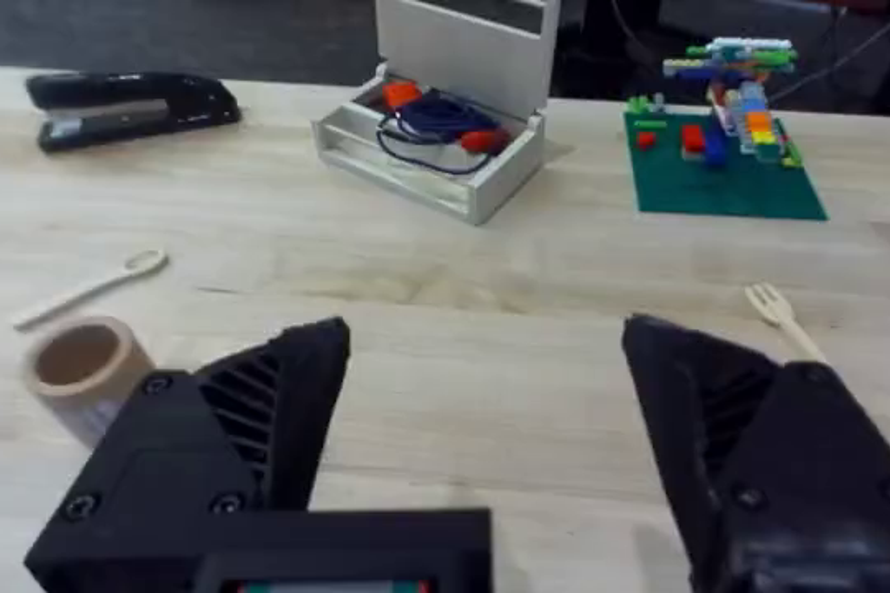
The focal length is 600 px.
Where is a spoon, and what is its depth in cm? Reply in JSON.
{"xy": [88, 289], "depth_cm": 45.2}
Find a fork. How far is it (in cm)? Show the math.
Position in the image: (778, 317)
Endpoints: (752, 285), (828, 361)
Apparent span = √((828 − 752)² + (361 − 285)²) = 107 px
Actual span ≈ 7.5 cm
Distance from the camera = focal length × actual span / apparent span = 600 × 7.5 / 107 = 42.1 cm
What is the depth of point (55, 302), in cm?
44.3
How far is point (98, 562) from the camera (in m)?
0.101
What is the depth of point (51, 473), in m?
0.357
